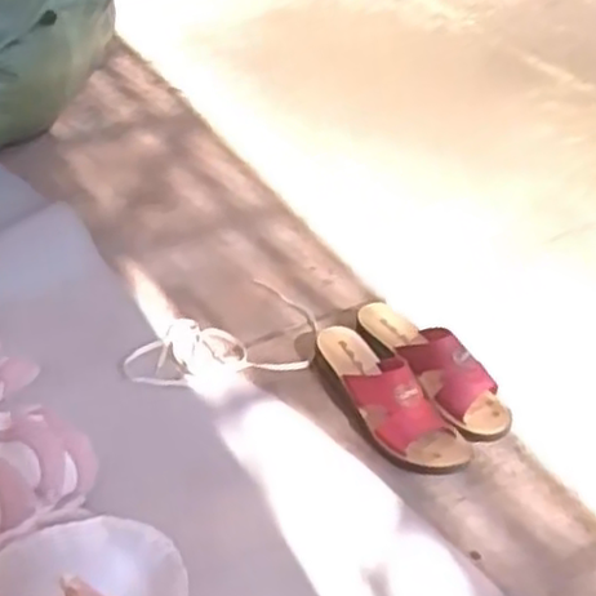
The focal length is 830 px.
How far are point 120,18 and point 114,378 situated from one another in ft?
3.141

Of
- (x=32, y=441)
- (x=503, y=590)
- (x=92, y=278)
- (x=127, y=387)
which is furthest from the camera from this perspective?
(x=92, y=278)

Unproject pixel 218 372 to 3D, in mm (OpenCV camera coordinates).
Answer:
(-103, 90, 1050)

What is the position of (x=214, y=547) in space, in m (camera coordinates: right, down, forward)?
(-0.090, 0.250, 0.886)

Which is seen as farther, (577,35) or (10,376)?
(577,35)

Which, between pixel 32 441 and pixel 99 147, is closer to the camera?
pixel 32 441

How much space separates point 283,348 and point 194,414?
16.1cm

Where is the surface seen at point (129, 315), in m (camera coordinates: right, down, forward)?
(-0.224, 0.022, 1.084)

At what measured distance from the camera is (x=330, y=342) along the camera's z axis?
1062mm

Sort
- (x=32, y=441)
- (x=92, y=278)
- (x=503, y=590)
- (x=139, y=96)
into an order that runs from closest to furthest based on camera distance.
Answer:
(x=32, y=441) < (x=503, y=590) < (x=92, y=278) < (x=139, y=96)

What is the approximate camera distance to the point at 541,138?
5.276ft

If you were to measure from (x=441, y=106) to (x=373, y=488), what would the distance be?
0.907m

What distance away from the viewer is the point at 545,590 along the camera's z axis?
914 millimetres

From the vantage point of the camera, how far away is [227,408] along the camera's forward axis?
1004 mm

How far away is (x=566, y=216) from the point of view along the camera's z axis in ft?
4.769

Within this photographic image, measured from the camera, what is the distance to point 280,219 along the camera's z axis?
50.70 inches

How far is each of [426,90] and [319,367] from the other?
2.695 ft

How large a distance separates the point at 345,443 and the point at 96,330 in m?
0.334

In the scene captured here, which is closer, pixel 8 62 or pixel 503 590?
pixel 503 590

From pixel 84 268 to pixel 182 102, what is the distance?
1.689 feet

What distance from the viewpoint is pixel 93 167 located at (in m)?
1.313

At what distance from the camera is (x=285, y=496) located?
36.74 inches

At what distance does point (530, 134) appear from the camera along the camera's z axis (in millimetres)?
1606
